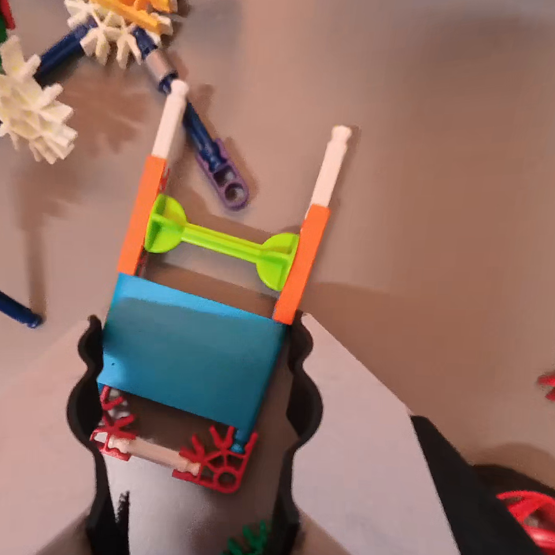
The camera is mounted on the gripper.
<question>how far behind pixel column 435, row 449, depth-wise, is pixel column 139, row 384? In cm, please. No need to be exact. Digits only.</question>
<answer>5</answer>
<question>Please report the distance between the lens and pixel column 407, row 223. In cm, please. No need to be exact. Digits only.</question>
<answer>17</answer>
<question>How far from the camera would you say pixel column 362, row 382 is? In cm, please. No need to be exact. Digits only.</question>
<answer>10</answer>
<question>What's the depth to pixel column 12, row 153? In cm, please. No need to be exact. Digits only.</question>
<answer>16</answer>
<question>Between pixel column 362, row 382 and pixel column 328, row 119, what's the distance? In cm, please. No need to be exact. Digits only.</question>
<answer>10</answer>
<question>Pixel column 328, row 119 is how far from the camera? In cm, please. No need to be exact. Digits only.</question>
<answer>17</answer>
<question>Need depth of pixel column 431, row 135 from the camera. In cm, please. No need to be exact. Digits only.</question>
<answer>17</answer>
<question>What distance separates pixel column 12, row 153 from pixel column 139, row 384? In cm, please. No need to be exact. Digits only.</question>
<answer>10</answer>
